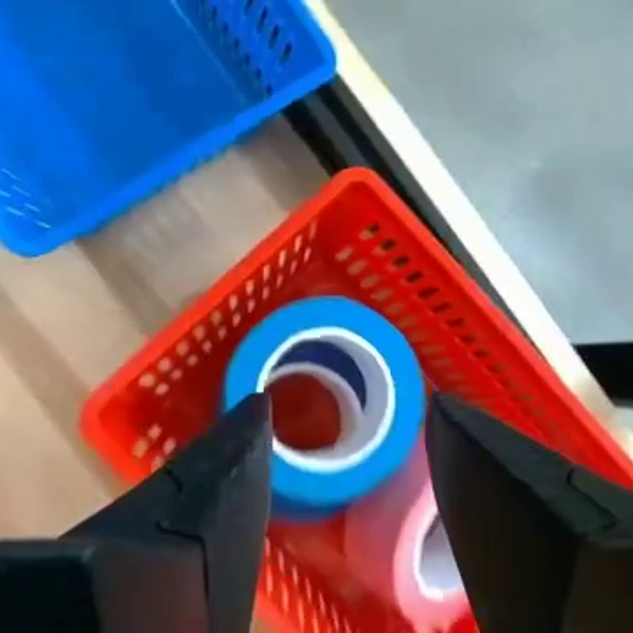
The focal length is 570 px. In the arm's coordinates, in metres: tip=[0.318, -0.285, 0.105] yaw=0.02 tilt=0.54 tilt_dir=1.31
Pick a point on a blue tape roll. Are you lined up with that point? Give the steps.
Blue tape roll: pixel (324, 405)
Spot straight below the gripper: (289, 410)
Gap right in the image ≈ 0.012 m
Gap up in the image ≈ 0.002 m
Image right, in the arm's axes = (cos(yaw), sin(yaw)) = (cos(0.02), sin(0.02)) = (1.000, 0.020)
Image up, in the arm's axes = (-sin(yaw), cos(yaw)) = (-0.020, 1.000)
Move = gap right × image right + gap up × image up = 0.012 × (1.000, 0.020) + 0.002 × (-0.020, 1.000) = (0.012, 0.002) m
Goal = tip + move = (0.318, -0.285) + (0.012, 0.002) = (0.330, -0.283) m
Distance to move = √(0.012² + 0.002²) = 0.012 m
Lined up (within 0.02 m)? 0.012 < 0.02, so yes
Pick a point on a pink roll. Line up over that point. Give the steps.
Pink roll: pixel (407, 538)
Spot straight below the gripper: (289, 410)
Gap right in the image ≈ 0.031 m
Gap up in the image ≈ -0.038 m
Image right, in the arm's axes = (cos(yaw), sin(yaw)) = (cos(0.02), sin(0.02)) = (1.000, 0.020)
Image up, in the arm's axes = (-sin(yaw), cos(yaw)) = (-0.020, 1.000)
Move = gap right × image right + gap up × image up = 0.031 × (1.000, 0.020) + (-0.038) × (-0.020, 1.000) = (0.032, -0.037) m
Goal = tip + move = (0.318, -0.285) + (0.032, -0.037) = (0.350, -0.322) m
Distance to move = √(0.032² + (-0.037)²) = 0.049 m
Lined up before the move (within 0.02 m)? 0.049 ≥ 0.02, so no
